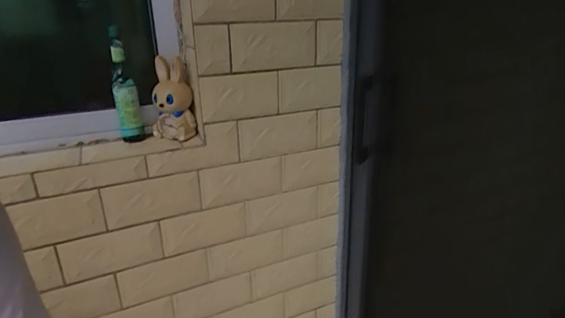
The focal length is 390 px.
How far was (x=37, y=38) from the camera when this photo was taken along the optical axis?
2.616ft

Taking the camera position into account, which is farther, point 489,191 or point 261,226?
point 489,191

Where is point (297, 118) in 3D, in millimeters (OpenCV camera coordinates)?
(38, -99, 942)

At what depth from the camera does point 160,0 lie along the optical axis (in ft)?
2.59

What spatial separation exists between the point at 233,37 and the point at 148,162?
321mm

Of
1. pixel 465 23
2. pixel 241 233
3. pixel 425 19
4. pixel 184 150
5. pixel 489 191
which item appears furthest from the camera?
pixel 489 191

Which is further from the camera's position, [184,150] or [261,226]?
[261,226]

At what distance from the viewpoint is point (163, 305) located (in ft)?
3.05

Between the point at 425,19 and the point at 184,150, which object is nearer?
the point at 425,19

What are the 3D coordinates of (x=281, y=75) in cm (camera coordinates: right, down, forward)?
(-0.3, -17.7, 81.9)

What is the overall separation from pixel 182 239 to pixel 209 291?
177 mm

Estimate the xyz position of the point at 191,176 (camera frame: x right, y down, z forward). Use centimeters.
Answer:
(-20.1, 3.8, 85.7)

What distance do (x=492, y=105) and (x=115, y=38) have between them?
895 millimetres

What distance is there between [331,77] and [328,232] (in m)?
0.45

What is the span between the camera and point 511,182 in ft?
4.09

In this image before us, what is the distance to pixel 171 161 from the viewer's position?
827 millimetres

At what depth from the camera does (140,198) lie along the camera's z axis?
809 mm

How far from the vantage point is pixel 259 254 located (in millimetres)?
1005

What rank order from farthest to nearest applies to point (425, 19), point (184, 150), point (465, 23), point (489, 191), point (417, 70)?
point (489, 191) > point (184, 150) > point (417, 70) > point (465, 23) > point (425, 19)

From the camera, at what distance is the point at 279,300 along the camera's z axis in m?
1.09

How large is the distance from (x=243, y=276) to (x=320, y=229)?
24.4 cm

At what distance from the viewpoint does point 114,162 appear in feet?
2.58

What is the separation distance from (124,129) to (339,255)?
0.70m
